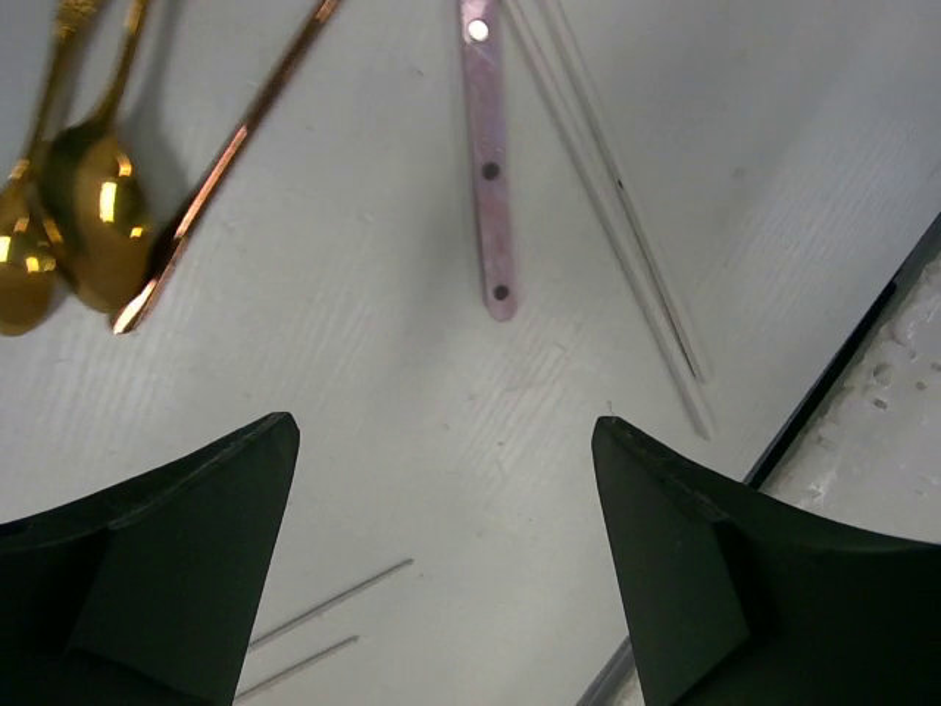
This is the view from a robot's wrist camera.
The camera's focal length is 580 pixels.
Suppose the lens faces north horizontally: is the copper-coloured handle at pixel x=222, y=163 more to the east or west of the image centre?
west
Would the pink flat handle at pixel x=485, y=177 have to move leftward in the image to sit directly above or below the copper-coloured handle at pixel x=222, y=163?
yes
